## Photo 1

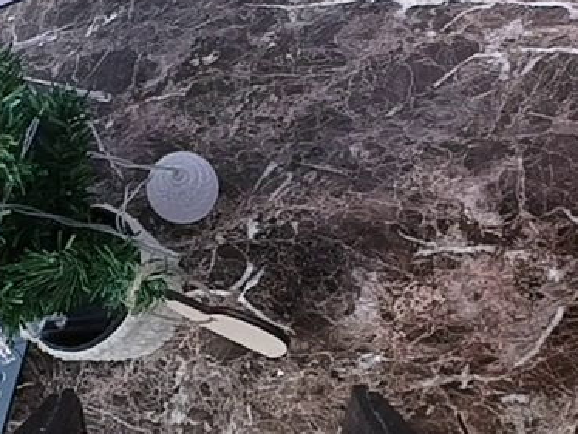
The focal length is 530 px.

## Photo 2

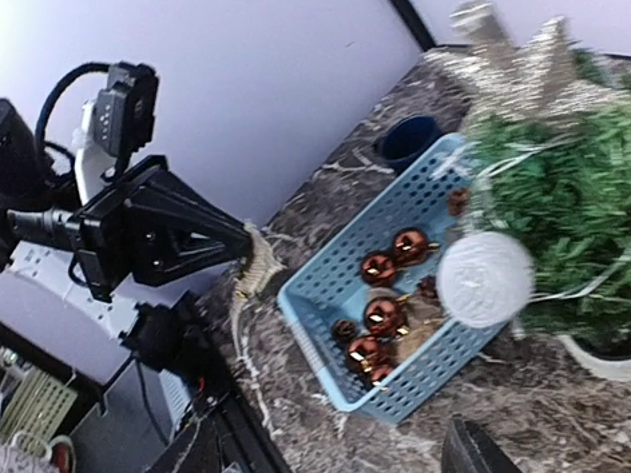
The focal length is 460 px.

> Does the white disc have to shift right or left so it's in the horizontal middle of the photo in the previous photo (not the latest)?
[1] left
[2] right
2
